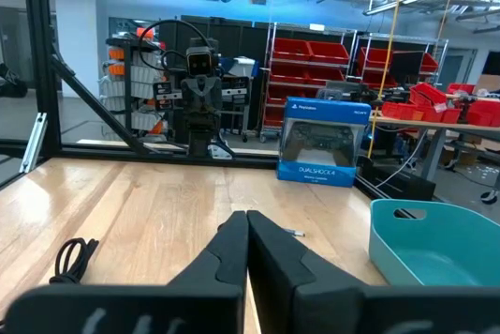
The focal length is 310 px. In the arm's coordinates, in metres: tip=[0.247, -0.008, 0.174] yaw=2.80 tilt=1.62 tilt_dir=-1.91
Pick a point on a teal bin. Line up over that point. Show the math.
Teal bin: at (443, 245)
Spot straight below the gripper: below the image
Error right in the image ≈ 0.322 m
Error up in the image ≈ 0.271 m
Image right, in the arm's axes = (cos(yaw), sin(yaw)) = (cos(2.80), sin(2.80)) = (-0.942, 0.335)
Image up, in the arm's axes = (-sin(yaw), cos(yaw)) = (-0.335, -0.942)
Move = error right * image right + error up * image up = 0.322 * (-0.942, 0.335) + 0.271 * (-0.335, -0.942) = (-0.394, -0.147) m
New position = tip + move = (0.247, -0.008) + (-0.394, -0.147) = (-0.147, -0.155) m
Length of the move = sqrt((-0.394)^2 + (-0.147)^2) = 0.421 m
Lined up before the move (within 0.02 m)? 0.421 >= 0.02, so no
